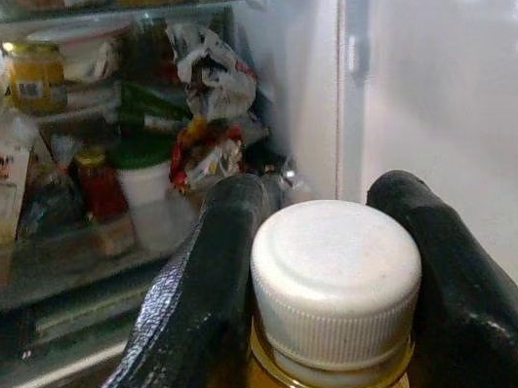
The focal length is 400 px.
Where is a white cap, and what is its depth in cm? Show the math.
Position in the image: (337, 266)
Edges: (322, 384), (343, 202)
Apparent size = √((343 - 322)² + (384 - 202)²) = 183 px
Real size ≈ 3.1 cm
Depth = focal length × real size / apparent size = 400 × 3.1 / 183 = 6.8 cm
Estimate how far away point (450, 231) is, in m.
0.069
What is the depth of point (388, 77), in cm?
33.1
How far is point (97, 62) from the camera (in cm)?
58.9
